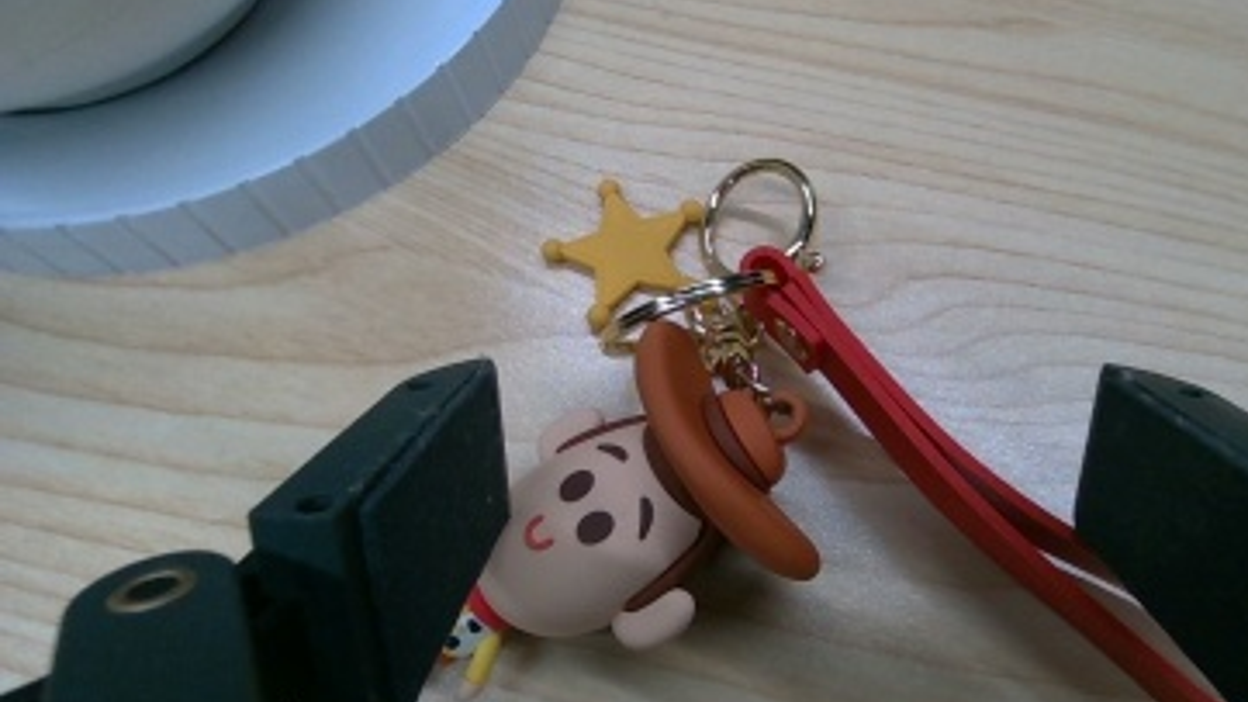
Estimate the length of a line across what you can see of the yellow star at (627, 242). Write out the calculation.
True size ~ 2.3 cm
Opposite edges: (589, 268), (694, 200)
Size in pixels = sqrt((694 - 589)**2 + (268 - 200)**2) = 125 px
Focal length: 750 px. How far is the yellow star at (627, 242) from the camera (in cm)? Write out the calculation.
Depth = focal length * true size / size in pixels = 750 * 2.3 / 125 = 13.8 cm
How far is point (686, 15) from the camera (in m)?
0.161
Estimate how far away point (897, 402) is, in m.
0.105
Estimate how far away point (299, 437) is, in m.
0.126
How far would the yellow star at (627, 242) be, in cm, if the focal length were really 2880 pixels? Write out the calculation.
Depth = focal length * true size / size in pixels = 2880 * 2.3 / 125 = 53.0 cm
